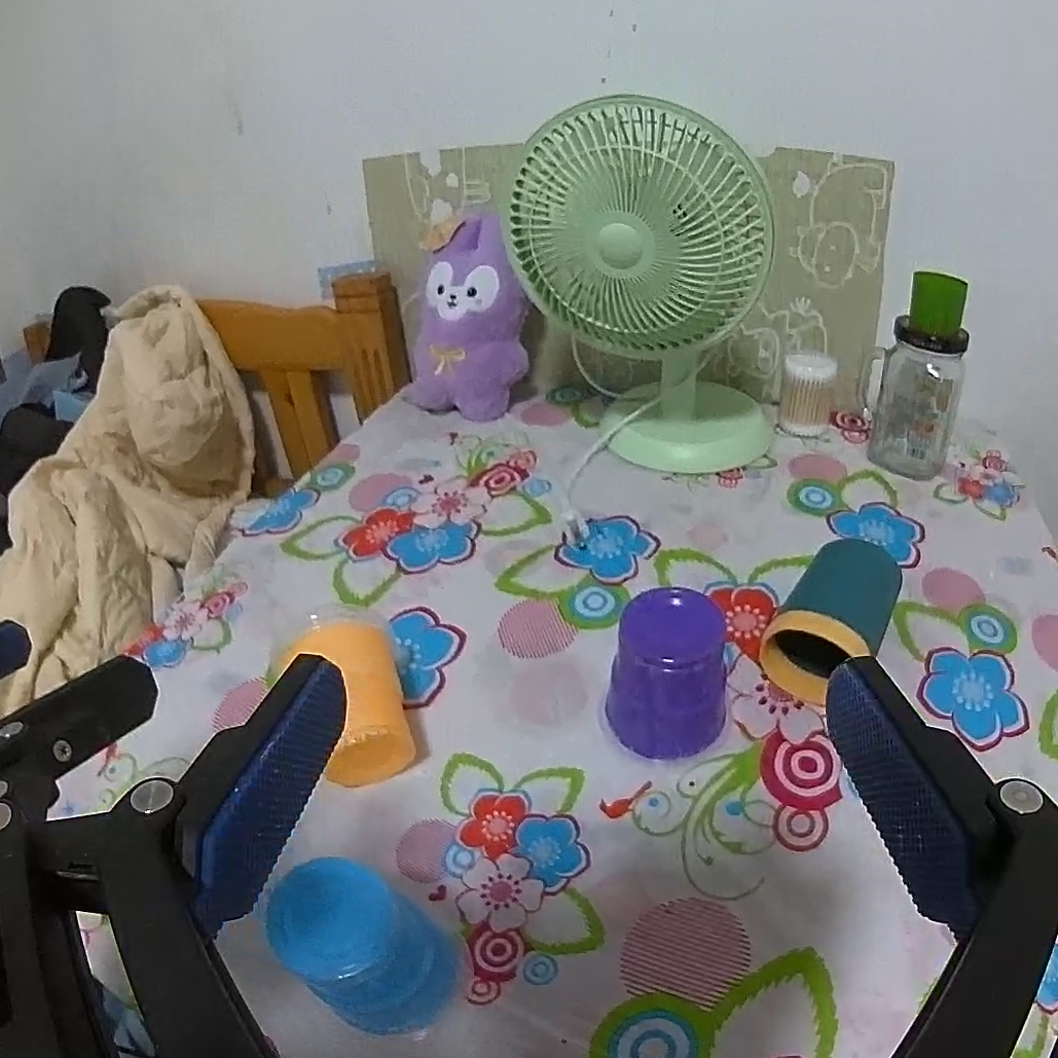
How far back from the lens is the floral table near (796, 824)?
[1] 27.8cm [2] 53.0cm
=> 1
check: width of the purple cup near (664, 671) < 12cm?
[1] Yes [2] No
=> 1
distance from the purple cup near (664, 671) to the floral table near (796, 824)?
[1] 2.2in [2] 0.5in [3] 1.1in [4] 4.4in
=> 4
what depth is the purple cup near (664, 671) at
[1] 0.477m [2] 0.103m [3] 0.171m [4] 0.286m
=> 4
